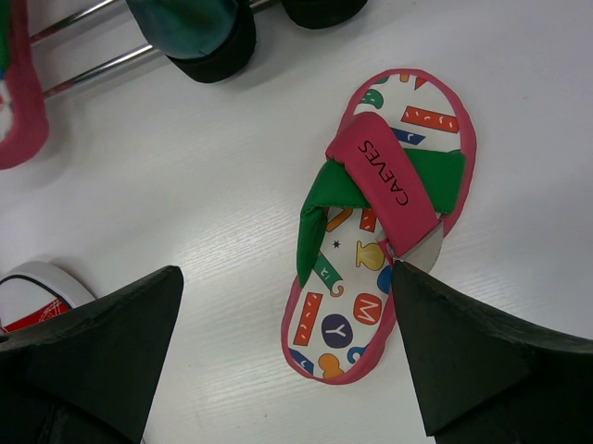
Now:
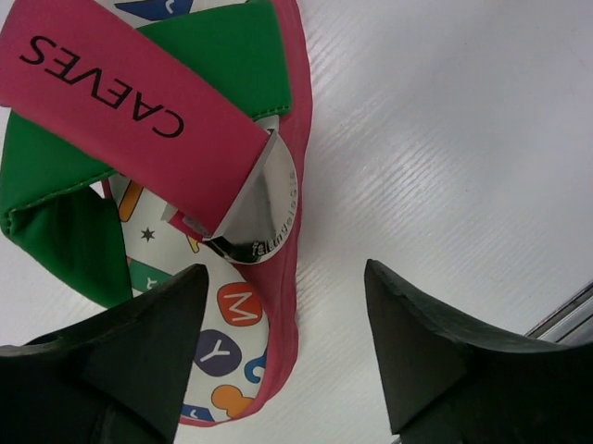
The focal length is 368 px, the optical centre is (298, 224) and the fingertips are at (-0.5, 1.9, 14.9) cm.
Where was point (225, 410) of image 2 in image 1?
[323, 371]
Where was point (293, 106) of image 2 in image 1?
[453, 213]
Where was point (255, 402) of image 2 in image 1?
[344, 376]
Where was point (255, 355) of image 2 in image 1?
[359, 345]
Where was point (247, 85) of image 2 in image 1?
[438, 193]
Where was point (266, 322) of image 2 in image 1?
[377, 327]
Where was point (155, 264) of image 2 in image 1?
[332, 262]
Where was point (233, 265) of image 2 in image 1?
[377, 284]
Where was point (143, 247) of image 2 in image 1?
[330, 249]
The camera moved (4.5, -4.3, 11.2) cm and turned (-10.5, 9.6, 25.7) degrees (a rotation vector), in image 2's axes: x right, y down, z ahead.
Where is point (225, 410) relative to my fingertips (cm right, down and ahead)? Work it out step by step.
In image 1: (323, 371)
Lens distortion: small
With the camera's turn undone = (323, 371) rotated by (10.5, -9.6, -25.7) degrees = (307, 288)
Parallax in y = 288 - 410 = -122 px
Pixels from centre = 288 - 224 = 64 px
Depth = (focal length · move down - pixels from centre · move ahead) / parallax = (368 · (-4.3) - 64 · 11.2) / (-122) = (-1582.4 - 716.8) / (-122) = -2299.2 / (-122) = 18.8 cm
Right of the camera ≈ -3.8 cm
Down from the camera ≈ 9.6 cm
From the fingertips = (right, down, depth) - fingertips = (-3.8, 9.6, 18.8) - (-0.5, 1.9, 14.9) = (-3.3, 7.7, 3.9) cm
Between the fingers? no
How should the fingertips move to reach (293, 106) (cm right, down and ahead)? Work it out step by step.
In image 1: (453, 213)
Lens distortion: small
With the camera's turn undone = (453, 213) rotated by (10.5, -9.6, -25.7) degrees = (356, 96)
Parallax in x = 356 - 293 = 63 px
Pixels from centre = 356 - 298 = 58 px
Depth = (focal length · move right - pixels from centre · move ahead) / parallax = (368 · 4.5 - 58 · 11.2) / 63 = (1656 - 649.6) / 63 = 1006.4 / 63 = 16.0 cm
Right of the camera = (x - centre x) · depth / focal length = (293 - 298) · 16.0 / 368 = -0.2 cm
Down from the camera = (y - centre y) · depth / focal length = (106 - 224) · 16.0 / 368 = -5.1 cm
From the fingertips = (right, down, depth) - fingertips = (-0.2, -5.1, 16.0) - (-0.5, 1.9, 14.9) = (0.3, -7.0, 1.1) cm
Between the fingers? no
